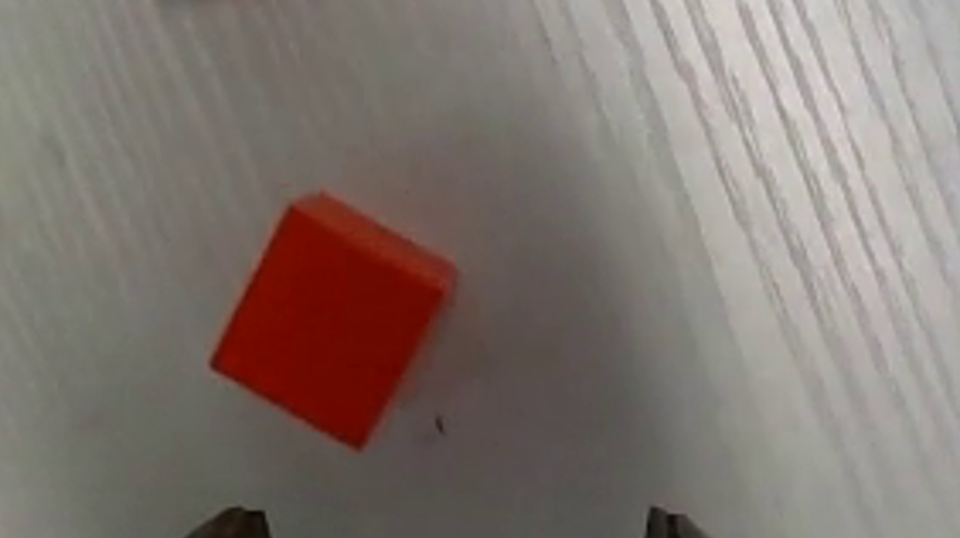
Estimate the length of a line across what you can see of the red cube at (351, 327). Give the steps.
Real size ~ 2.3 cm
Edges: (257, 275), (409, 359)
Size in the image = sqrt((409 - 257)**2 + (359 - 275)**2) = 174 px
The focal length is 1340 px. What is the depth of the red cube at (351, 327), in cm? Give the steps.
Distance from the camera = focal length * real size / size in the image = 1340 * 2.3 / 174 = 17.7 cm
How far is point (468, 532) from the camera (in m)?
0.21
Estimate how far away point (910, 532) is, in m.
0.20
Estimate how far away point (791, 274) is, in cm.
19.8
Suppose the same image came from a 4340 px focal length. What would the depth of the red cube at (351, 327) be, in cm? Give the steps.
Distance from the camera = focal length * real size / size in the image = 4340 * 2.3 / 174 = 57.4 cm
